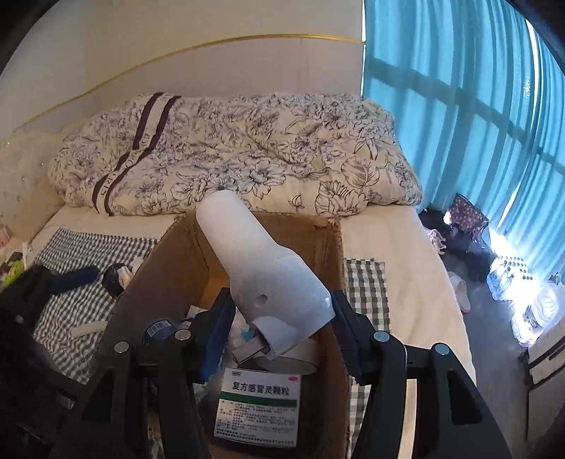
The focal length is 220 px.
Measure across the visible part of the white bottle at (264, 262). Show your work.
Real size ≈ 3.6 cm
Edge pixels: (229, 284), (290, 248)
Size in the image = √((290 − 229)² + (284 − 248)²) = 71 px
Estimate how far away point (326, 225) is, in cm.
27.0
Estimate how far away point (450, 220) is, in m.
1.363
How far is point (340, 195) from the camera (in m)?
0.459
